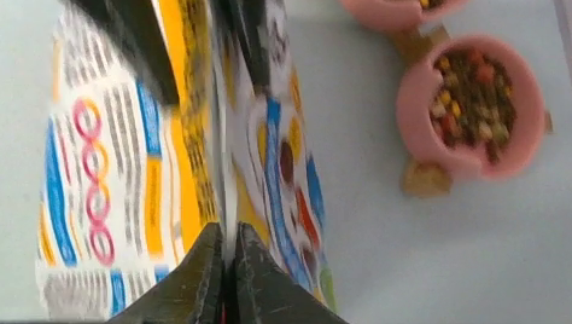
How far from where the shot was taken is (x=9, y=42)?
37.5 cm

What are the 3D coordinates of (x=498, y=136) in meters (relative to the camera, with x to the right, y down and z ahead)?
(0.188, -0.023, 0.486)

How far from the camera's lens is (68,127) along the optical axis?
0.771 feet

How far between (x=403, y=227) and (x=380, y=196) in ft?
0.117

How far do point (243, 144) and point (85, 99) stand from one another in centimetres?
10.6

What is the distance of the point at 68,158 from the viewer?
0.235 metres

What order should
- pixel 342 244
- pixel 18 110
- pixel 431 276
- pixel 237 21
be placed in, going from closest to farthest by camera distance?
pixel 237 21, pixel 18 110, pixel 342 244, pixel 431 276

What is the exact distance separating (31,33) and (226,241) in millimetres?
337

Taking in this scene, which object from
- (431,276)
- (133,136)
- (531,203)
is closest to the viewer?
(133,136)

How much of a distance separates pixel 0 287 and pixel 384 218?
31.8 centimetres

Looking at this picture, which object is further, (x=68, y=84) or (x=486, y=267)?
(x=486, y=267)

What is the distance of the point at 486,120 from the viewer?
0.483 m

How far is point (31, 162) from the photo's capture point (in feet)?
1.210

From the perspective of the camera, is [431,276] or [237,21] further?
[431,276]

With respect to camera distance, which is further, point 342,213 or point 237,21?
point 342,213

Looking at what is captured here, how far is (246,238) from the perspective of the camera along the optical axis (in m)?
0.127

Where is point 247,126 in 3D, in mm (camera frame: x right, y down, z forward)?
(-12, -11, 165)

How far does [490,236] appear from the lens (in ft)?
1.691

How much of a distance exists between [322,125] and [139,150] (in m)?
0.275

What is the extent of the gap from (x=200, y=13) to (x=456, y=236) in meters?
0.407

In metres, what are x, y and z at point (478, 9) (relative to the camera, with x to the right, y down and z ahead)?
(0.194, -0.155, 0.553)

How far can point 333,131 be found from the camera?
46.7 cm

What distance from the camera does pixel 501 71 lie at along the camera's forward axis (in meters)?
0.493
